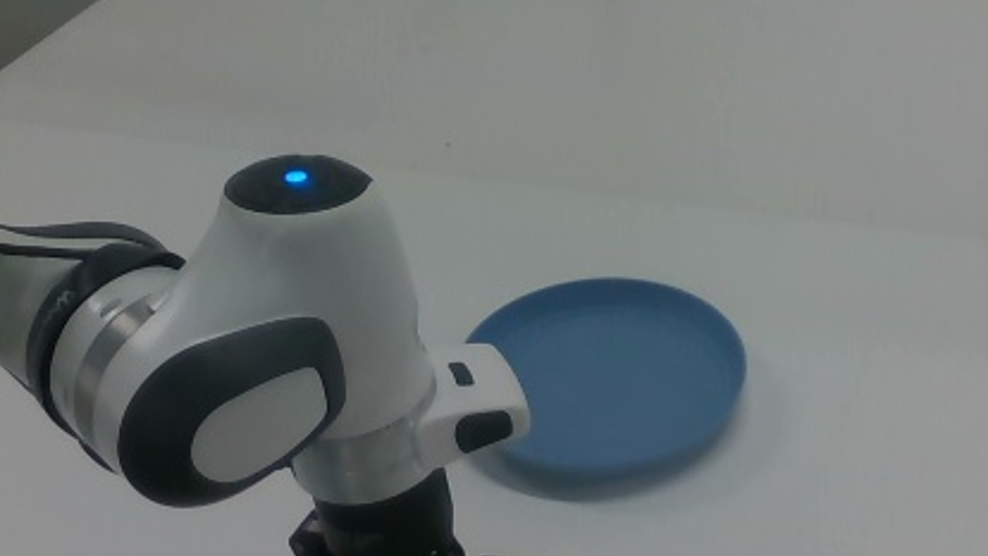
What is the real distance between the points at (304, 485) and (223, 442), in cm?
11.7
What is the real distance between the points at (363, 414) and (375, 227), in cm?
9.8
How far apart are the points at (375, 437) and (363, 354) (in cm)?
5.2
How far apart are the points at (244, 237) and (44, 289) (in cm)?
11.6
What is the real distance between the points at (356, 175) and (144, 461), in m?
0.165
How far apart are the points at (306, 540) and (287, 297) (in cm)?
23.7
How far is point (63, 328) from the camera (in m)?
0.685
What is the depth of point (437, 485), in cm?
78.4
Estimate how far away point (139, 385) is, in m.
0.638
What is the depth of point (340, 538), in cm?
78.1
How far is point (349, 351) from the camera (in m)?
0.695
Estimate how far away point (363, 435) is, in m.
0.724
